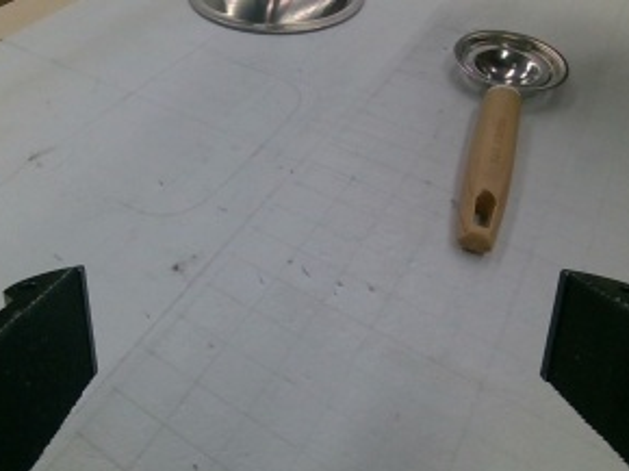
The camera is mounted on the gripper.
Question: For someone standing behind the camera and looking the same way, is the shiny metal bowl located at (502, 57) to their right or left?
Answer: Right

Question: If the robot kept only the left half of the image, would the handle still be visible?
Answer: No

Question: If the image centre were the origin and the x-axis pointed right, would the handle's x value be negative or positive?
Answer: Positive

